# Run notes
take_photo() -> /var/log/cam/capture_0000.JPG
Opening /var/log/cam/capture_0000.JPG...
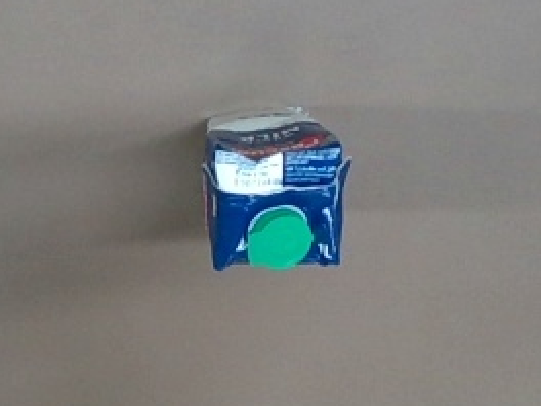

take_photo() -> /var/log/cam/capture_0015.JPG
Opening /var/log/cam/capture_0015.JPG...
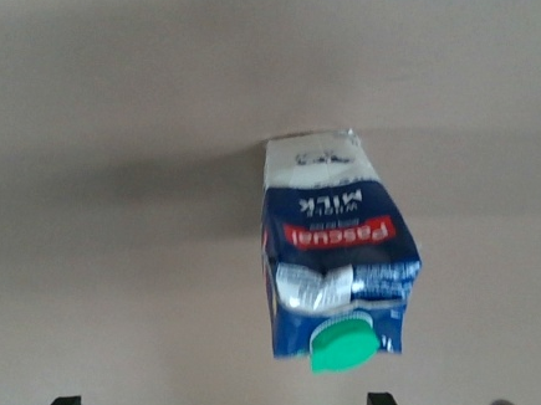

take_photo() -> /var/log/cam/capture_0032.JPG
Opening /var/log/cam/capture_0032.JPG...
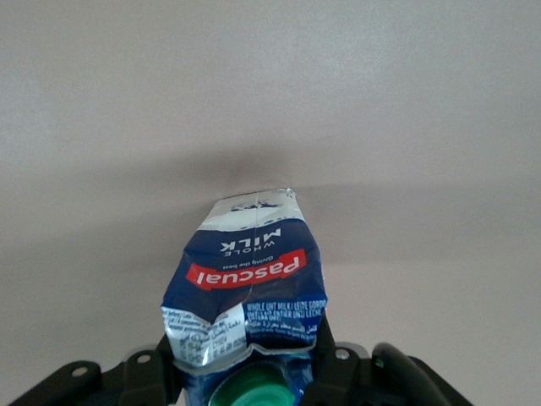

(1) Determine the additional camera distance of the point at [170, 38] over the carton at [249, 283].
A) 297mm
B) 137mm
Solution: B)
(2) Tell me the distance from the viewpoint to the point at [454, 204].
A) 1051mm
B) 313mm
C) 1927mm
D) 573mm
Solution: B)
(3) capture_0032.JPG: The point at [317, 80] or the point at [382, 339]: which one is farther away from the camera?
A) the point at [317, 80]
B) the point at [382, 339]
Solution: B)
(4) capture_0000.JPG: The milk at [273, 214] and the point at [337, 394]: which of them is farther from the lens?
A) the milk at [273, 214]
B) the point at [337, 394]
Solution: B)
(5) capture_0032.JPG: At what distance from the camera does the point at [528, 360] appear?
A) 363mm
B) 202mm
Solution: A)
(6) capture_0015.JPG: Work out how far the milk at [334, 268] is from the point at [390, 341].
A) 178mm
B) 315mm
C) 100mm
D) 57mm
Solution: D)
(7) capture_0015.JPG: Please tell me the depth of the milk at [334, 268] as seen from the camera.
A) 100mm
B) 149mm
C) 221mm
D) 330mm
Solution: C)
